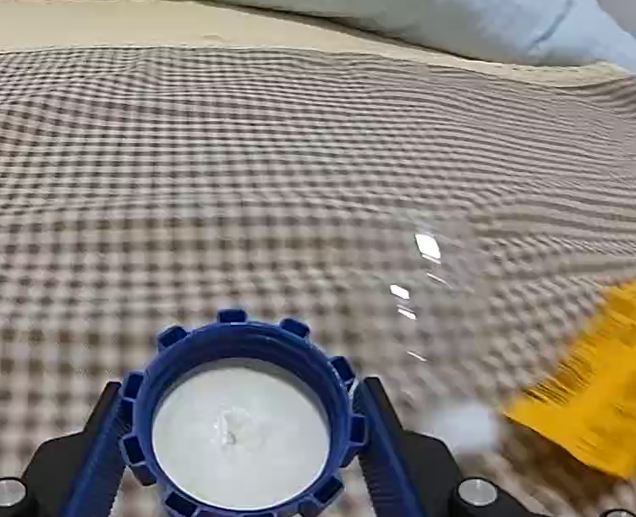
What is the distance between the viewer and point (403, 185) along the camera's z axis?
363mm

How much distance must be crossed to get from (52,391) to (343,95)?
40.0 centimetres

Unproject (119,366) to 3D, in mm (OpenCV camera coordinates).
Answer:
(-81, 45, 200)

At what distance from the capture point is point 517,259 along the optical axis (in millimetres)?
321

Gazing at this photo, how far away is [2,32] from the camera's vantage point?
1.808 feet

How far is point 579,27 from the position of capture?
0.746m

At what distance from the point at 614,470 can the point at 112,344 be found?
22.1cm

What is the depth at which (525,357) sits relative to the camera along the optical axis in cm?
25.3

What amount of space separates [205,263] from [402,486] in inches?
7.61

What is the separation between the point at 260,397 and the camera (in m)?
0.119

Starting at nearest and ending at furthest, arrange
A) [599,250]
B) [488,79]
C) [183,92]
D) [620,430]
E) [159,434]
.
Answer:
[159,434], [620,430], [599,250], [183,92], [488,79]

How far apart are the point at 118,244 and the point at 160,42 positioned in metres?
0.401

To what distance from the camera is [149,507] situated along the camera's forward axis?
153 mm

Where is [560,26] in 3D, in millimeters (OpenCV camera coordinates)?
(415, -377, 737)

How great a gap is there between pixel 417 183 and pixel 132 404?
0.991 ft

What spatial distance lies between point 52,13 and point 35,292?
0.627m

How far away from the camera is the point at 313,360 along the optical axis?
121 mm

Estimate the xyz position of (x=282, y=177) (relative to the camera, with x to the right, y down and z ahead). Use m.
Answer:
(-0.023, -0.054, 0.343)

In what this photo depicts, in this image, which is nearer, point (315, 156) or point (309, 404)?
point (309, 404)

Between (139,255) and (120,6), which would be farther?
(120,6)

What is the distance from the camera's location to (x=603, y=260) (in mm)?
343

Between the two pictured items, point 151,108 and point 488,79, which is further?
point 488,79

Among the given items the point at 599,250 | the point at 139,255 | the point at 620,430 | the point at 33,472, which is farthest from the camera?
the point at 599,250
